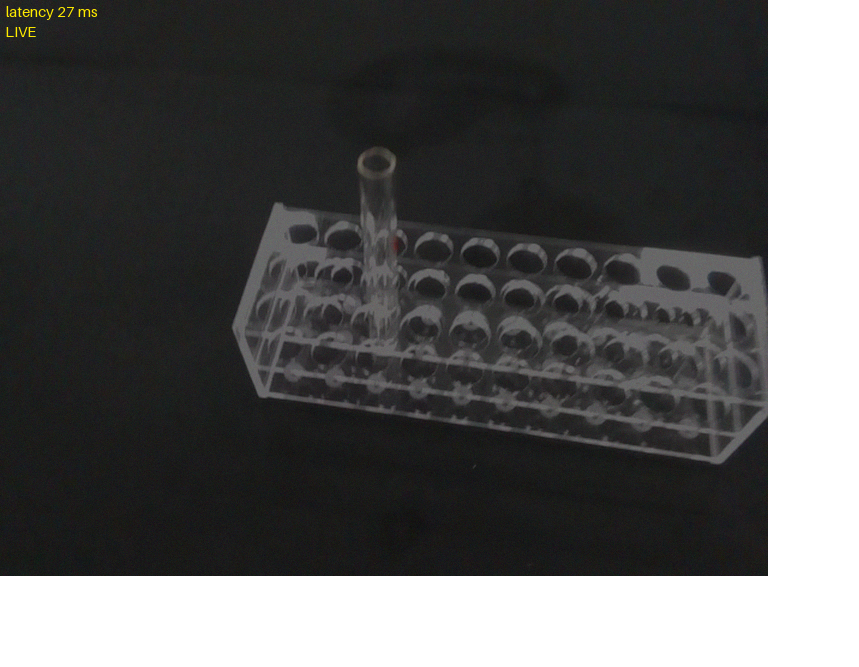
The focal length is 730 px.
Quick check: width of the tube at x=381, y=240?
I'd put it at 1.5 centimetres.
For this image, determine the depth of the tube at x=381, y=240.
34.1 centimetres, roughly.
